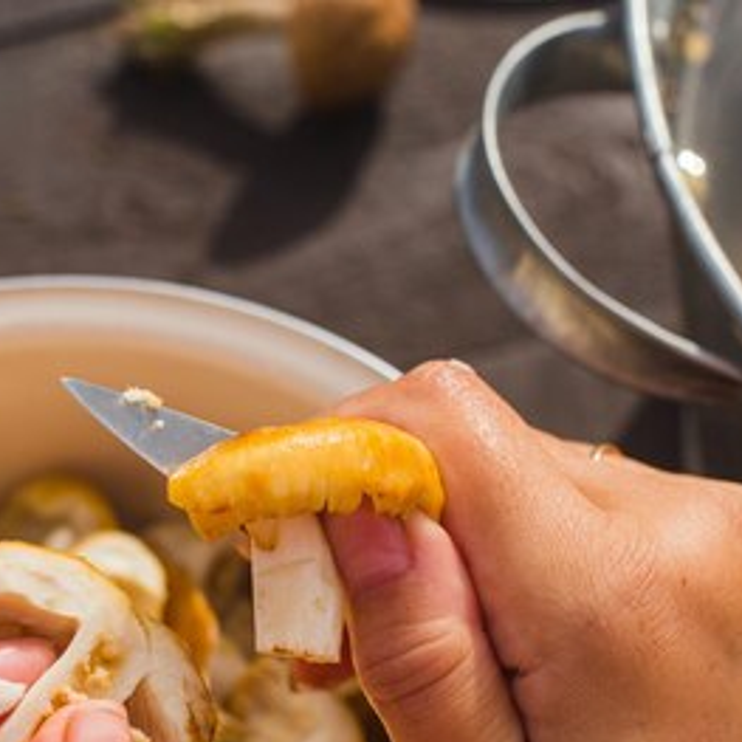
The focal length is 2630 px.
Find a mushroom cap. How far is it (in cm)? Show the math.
Position in the image: (306, 475)
Edges: (167, 486), (435, 464)
Span in the image = sqrt((435 - 167)^2 + (486 - 464)^2) = 269 px
Real span: about 4.6 cm
Depth = focal length * real span / span in the image = 2630 * 4.6 / 269 = 45.0 cm
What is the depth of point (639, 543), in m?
0.472
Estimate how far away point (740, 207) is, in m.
0.575
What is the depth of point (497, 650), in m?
0.468
